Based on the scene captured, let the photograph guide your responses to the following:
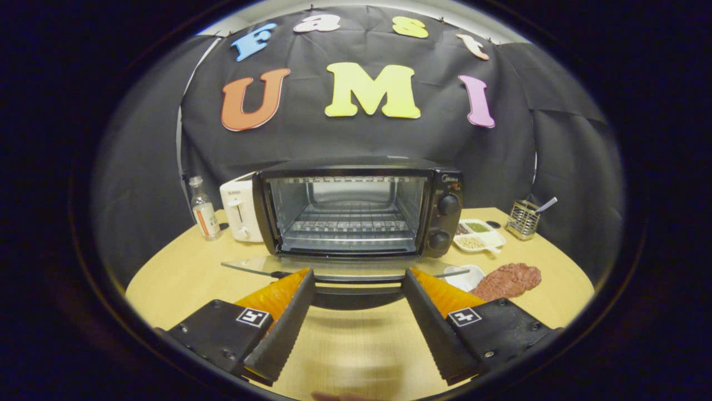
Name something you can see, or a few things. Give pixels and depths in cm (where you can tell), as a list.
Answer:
- divided tray [479,236]: 37.8 cm
- reddish patty [509,281]
- toaster oven [356,209]: 48.4 cm
- small white dish [464,277]: 23.4 cm
- white toaster [240,210]: 33.2 cm
- bench [183,278]

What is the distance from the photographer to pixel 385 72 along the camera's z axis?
0.50 metres

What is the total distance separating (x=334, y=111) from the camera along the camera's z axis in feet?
1.80

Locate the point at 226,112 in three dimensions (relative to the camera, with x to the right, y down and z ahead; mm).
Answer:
(-552, -427, 468)

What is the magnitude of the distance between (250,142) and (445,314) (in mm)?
742

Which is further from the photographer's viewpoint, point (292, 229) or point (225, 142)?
point (225, 142)

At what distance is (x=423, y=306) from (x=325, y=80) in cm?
74.4

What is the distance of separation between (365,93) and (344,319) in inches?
28.65

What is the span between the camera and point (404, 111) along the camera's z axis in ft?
1.84

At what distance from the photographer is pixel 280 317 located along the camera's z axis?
0.07 m

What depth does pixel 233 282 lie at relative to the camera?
0.780 feet

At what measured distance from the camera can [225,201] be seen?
322mm

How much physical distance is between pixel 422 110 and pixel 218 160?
846 mm

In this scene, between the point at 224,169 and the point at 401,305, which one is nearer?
the point at 401,305

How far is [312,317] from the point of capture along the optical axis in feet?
0.65

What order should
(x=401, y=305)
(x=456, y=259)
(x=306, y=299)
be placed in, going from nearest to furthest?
(x=306, y=299) → (x=401, y=305) → (x=456, y=259)

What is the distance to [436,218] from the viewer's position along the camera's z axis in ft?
0.91

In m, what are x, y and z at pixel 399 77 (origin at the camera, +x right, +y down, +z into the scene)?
(0.148, -0.561, 0.511)
